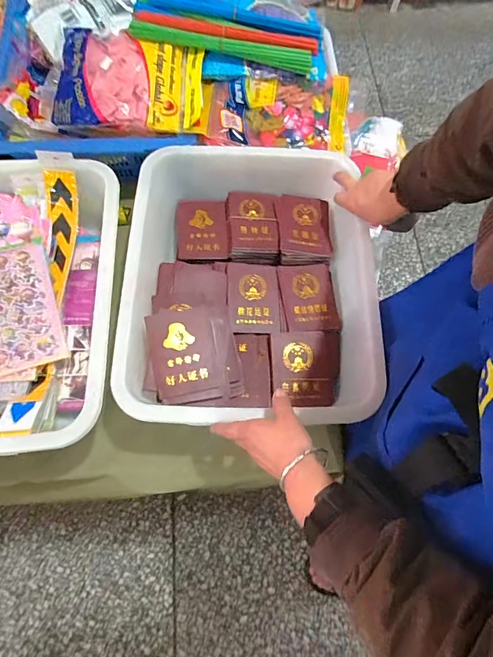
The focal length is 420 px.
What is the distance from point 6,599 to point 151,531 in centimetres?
38.1

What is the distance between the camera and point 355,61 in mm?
1813

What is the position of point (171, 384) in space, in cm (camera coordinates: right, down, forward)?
(-10.3, 7.7, 57.8)

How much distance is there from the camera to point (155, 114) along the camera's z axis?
72.6 cm

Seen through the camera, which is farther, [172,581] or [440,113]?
[440,113]

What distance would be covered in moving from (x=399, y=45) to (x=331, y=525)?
2084mm

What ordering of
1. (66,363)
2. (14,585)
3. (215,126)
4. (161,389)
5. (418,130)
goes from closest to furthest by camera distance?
(161,389) → (66,363) → (215,126) → (14,585) → (418,130)

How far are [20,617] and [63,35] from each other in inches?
51.38

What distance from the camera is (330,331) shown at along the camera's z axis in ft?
2.21

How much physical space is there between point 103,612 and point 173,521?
0.26 metres

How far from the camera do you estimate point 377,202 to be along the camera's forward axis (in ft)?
1.97

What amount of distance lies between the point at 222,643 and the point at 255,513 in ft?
0.99

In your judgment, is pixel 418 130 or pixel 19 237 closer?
pixel 19 237

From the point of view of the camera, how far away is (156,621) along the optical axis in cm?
104.2

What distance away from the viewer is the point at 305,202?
762 mm

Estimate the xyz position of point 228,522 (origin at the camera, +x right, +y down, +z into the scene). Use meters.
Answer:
(-0.048, 0.517, 1.122)

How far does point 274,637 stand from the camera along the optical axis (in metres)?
1.03

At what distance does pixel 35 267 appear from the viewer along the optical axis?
674 mm

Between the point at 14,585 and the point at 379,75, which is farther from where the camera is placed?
the point at 379,75

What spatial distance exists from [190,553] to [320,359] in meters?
0.74

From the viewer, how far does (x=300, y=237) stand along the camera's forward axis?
2.389 feet

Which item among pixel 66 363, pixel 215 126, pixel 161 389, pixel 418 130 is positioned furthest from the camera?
pixel 418 130

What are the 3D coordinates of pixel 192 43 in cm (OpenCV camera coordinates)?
(-9.8, -51.5, 76.2)
